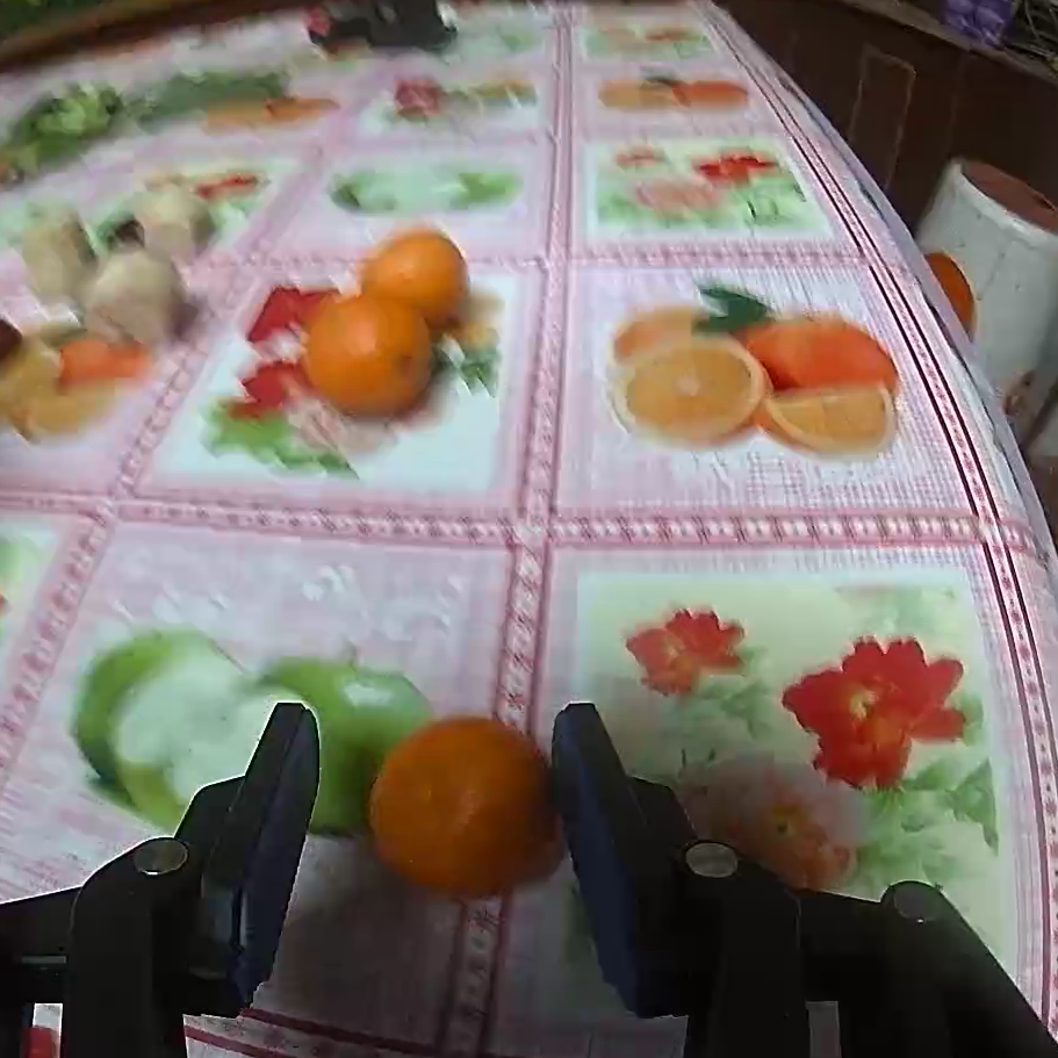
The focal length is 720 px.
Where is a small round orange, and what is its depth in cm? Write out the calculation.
Location: (420, 270)
Edge pixels: (377, 249), (467, 296)
Apparent span = sqrt((467 - 377)**2 + (296 - 249)**2) = 102 px
Actual span ~ 3.1 cm
Depth = focal length * actual span / apparent span = 720 * 3.1 / 102 = 21.9 cm
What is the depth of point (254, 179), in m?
0.32
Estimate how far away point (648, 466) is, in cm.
17.5
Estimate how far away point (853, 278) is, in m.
0.20
